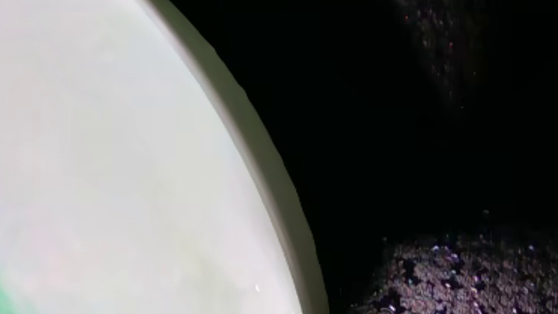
Say the depth of the spot at (27, 126). Tell me briefly.
The spot at (27, 126) is at a depth of 130 mm.
Is the spot at (184, 260) or the spot at (9, 179) the nearer one? Answer in a sentence.
Looking at the spot at (184, 260) and the spot at (9, 179), the camera sits closer to the spot at (184, 260).
I'm checking: the spot at (235, 238) further than 50 mm from the camera? Write 1 for yes and 0 for no.
1
how far is the spot at (194, 157) from the spot at (9, 179) in real life
Answer in a sentence.
The 3D distance between the spot at (9, 179) and the spot at (194, 157) comes to 62 mm.
Let me check the distance from the spot at (235, 238) to the spot at (492, 268). Answer in a sentence.
The estimated distance from the spot at (492, 268) to the spot at (235, 238) is 57 mm.
Estimate how far from the lens the spot at (229, 90) is. Tell me briefly.
The spot at (229, 90) sits 108 mm from the camera.
